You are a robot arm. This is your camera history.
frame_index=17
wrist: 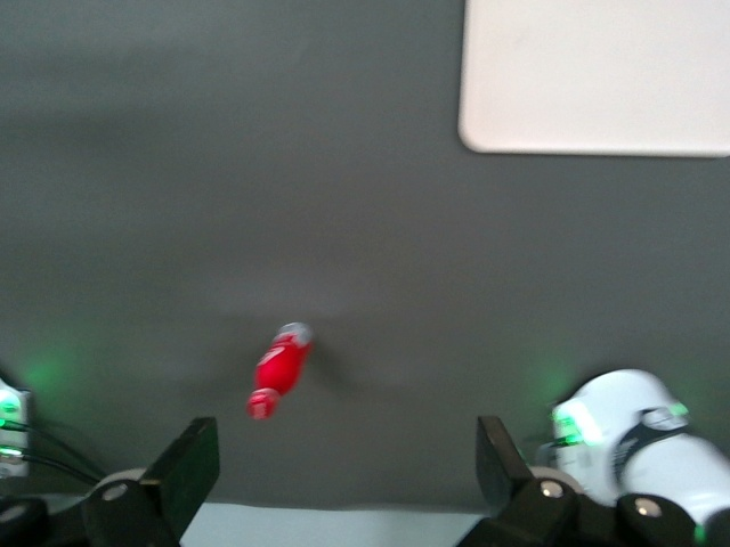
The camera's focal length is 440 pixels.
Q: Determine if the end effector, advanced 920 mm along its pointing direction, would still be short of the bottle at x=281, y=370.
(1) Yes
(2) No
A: (2)
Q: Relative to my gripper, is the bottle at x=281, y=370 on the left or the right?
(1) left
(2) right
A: (1)
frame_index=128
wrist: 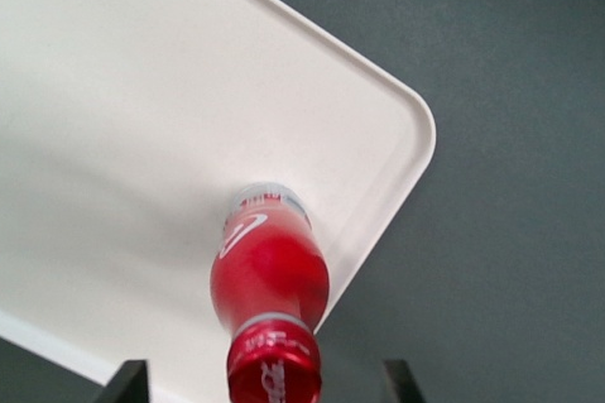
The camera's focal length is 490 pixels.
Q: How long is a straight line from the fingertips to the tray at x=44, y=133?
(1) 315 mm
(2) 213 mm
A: (2)
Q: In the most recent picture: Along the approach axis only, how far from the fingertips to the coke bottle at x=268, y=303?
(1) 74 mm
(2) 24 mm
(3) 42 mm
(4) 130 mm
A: (2)
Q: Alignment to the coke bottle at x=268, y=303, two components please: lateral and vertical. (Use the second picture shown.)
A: right 2 mm, up 16 mm
